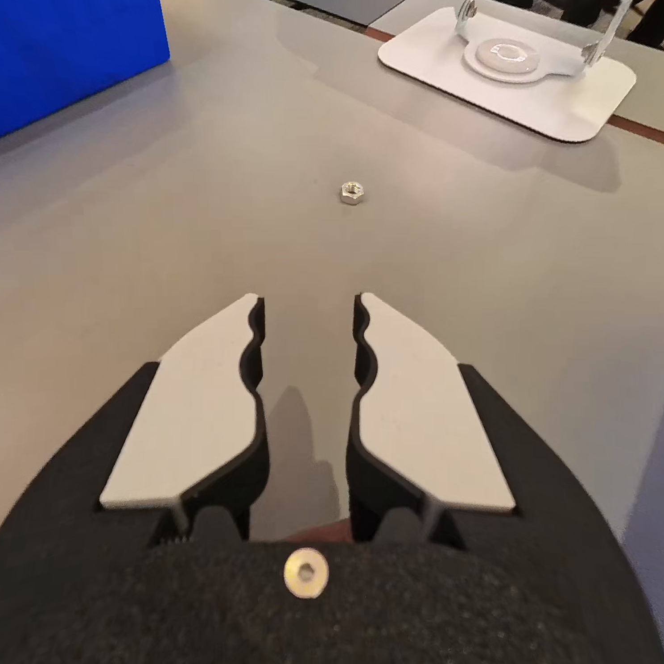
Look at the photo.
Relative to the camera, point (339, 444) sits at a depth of 18.9 cm.
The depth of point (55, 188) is 25.9 cm.
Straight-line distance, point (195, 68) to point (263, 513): 40.5 cm.
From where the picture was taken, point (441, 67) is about 36.5 cm away.
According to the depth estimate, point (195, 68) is 34.6 cm from the camera.
